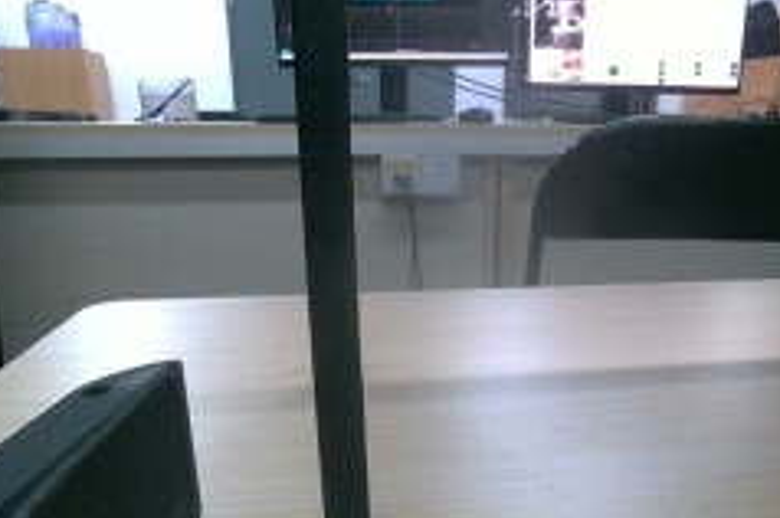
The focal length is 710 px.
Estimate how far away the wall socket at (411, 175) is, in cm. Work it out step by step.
Real size ≈ 16.8 cm
Opposite edges: (381, 175), (460, 175)
Size in pixels = 460 − 381 = 79 px
Distance from the camera = focal length × real size ÷ size in pixels = 710 × 16.8 ÷ 79 = 151.0 cm
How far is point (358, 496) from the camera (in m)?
0.199
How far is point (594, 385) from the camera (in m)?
0.369
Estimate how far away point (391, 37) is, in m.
1.762
